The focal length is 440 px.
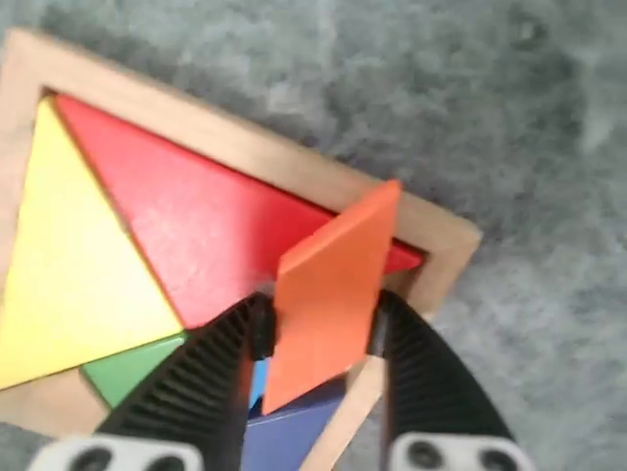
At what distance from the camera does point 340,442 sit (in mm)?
143

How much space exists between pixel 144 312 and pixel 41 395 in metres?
0.050

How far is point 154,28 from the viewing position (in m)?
0.104

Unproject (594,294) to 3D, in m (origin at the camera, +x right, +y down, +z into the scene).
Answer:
(0.078, 0.017, 0.127)

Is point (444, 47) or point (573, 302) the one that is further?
point (573, 302)

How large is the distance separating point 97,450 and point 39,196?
0.230ft

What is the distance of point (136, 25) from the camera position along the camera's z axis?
0.104 m

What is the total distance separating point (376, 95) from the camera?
0.353 feet

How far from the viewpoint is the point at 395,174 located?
11.5 centimetres

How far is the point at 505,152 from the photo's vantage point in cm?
11.2

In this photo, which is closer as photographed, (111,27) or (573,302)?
(111,27)

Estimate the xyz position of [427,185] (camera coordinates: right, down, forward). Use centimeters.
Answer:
(2.7, -1.3, 11.6)

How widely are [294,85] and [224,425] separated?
0.077 m

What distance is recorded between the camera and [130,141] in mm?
106

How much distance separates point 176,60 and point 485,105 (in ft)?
0.247

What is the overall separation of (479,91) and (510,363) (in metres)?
0.083

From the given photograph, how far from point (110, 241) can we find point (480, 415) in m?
0.097

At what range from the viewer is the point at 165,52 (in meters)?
0.106

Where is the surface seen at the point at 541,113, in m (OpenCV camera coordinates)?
(0.053, -0.030, 0.108)

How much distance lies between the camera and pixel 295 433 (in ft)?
0.466
